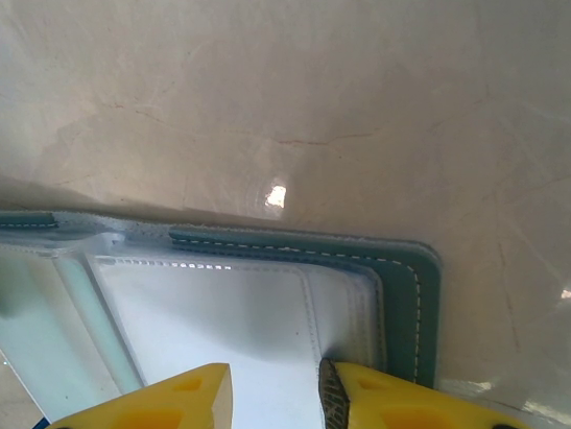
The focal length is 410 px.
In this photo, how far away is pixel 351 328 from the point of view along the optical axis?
0.080 m

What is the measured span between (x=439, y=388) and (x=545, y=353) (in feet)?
0.075

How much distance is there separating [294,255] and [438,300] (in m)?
0.028

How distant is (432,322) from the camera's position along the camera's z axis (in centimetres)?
7.6

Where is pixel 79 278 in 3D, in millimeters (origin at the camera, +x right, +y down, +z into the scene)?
(-55, 17, 107)

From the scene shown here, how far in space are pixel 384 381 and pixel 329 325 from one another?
0.015 m

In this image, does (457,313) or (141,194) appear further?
(141,194)

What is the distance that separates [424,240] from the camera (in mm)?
72

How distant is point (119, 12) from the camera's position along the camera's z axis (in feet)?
0.247

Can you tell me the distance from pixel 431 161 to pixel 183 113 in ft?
0.154

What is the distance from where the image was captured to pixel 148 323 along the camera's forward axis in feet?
0.345

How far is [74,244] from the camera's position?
0.346 feet

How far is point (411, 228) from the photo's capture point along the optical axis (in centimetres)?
7.2

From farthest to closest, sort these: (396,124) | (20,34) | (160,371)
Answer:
(160,371)
(20,34)
(396,124)

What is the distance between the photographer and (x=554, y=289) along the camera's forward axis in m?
0.067

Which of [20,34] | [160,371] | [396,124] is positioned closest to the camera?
[396,124]

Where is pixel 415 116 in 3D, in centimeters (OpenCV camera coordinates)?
(2.0, -1.5, 6.3)

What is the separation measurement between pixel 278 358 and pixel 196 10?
7.2 cm

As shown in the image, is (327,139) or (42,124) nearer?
(327,139)

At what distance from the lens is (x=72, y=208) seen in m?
0.111

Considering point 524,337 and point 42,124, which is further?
point 42,124

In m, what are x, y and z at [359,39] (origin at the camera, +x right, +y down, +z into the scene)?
(0.011, -0.026, 0.061)

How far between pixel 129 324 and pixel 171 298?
0.071ft
